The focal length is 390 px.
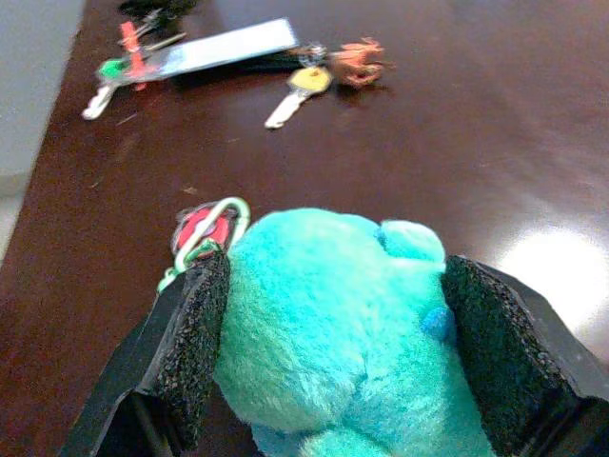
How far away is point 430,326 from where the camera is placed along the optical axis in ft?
0.32

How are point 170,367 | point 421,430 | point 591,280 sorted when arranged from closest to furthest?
point 170,367 → point 421,430 → point 591,280

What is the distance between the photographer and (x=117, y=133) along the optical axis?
0.23 meters

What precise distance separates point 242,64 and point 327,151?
10.6cm

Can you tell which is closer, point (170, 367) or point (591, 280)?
point (170, 367)

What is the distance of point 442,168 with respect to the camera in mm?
173

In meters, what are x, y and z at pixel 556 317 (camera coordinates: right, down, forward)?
(0.050, 0.018, 0.077)

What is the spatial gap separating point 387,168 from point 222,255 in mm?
104

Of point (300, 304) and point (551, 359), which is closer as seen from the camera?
point (551, 359)

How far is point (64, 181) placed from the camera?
217mm

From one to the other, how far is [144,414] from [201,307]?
2.2 cm

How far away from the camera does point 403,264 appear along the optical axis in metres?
0.11

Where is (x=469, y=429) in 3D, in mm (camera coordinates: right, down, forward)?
(39, 48, 92)

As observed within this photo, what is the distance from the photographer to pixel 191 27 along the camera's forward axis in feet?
0.95

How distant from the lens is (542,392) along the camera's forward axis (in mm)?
67

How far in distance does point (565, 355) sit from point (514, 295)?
0.01 m

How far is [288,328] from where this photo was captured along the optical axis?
0.09 meters

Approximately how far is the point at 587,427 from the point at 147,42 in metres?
0.32

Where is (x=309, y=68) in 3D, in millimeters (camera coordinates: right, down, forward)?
(3, -96, 233)

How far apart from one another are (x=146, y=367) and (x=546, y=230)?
15.1cm

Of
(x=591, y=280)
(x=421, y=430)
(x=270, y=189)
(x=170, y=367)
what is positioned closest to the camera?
(x=170, y=367)

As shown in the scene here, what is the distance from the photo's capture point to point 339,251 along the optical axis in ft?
0.33
